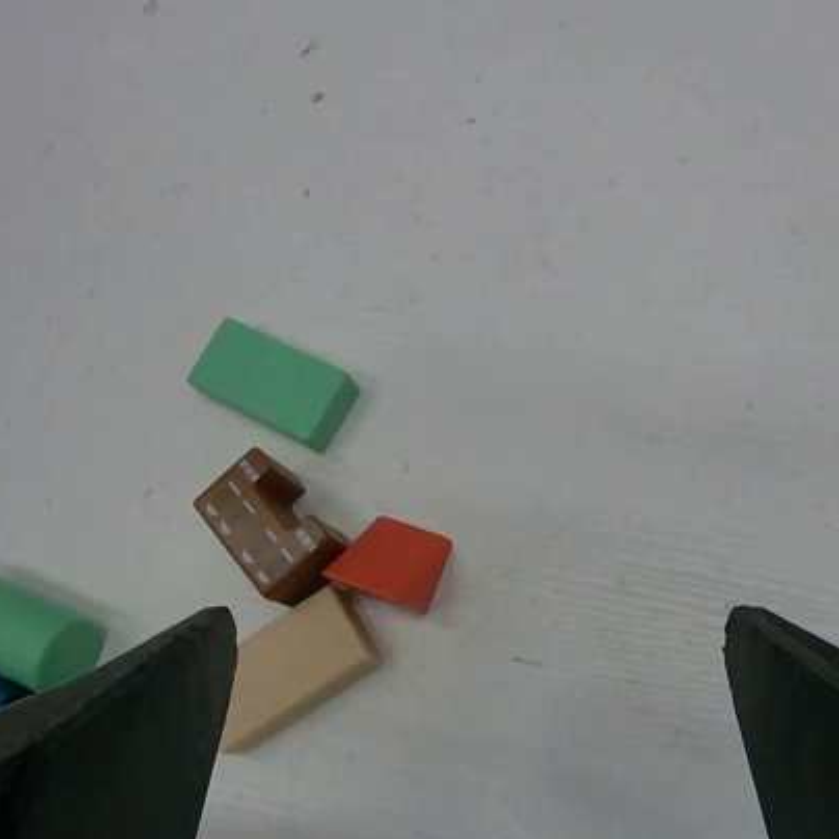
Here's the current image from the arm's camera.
- To get to the red block located at (395, 561) in this view, which way must the green cylinder slide, left or right?
a) right
b) left
- a) right
- As seen in the picture, which way should the gripper move horizontally to make room between itself and the tan block located at (316, 648)?
a) left
b) right
- b) right
